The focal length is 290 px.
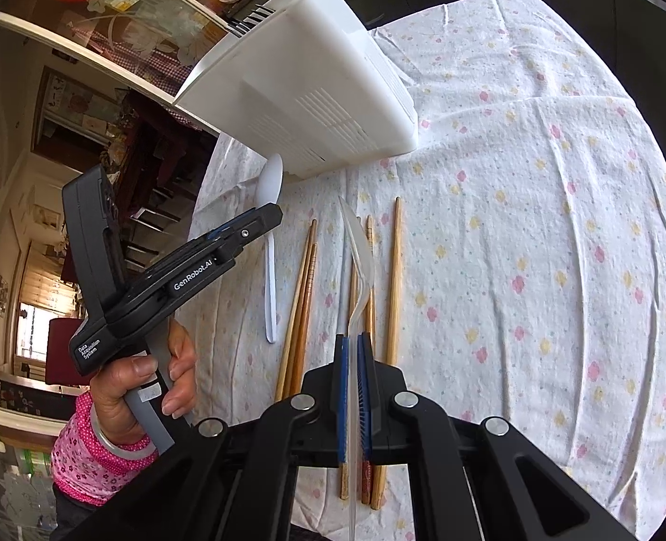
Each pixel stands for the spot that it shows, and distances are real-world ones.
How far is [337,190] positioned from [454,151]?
0.11m

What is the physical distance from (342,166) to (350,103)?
84 mm

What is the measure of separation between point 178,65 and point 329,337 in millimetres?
1419

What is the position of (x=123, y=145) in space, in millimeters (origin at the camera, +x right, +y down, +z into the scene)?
(-1618, -954, 1655)

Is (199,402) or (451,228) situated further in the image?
(199,402)

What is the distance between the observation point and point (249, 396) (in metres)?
0.26

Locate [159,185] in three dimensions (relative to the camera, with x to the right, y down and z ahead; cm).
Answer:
(-125.9, -61.2, 178.9)

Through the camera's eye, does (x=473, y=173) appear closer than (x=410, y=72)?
Yes

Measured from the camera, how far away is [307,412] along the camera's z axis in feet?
0.24

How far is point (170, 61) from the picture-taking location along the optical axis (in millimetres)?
926

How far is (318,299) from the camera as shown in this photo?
24.3cm

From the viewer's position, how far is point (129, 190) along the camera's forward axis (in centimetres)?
154.1

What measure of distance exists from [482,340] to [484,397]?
0.04 metres

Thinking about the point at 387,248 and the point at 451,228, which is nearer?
the point at 451,228

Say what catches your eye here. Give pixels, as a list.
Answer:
- clear plastic spoon [361,265]

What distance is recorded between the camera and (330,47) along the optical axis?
0.423 feet

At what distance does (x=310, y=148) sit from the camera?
0.23m

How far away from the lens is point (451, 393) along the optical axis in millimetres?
160
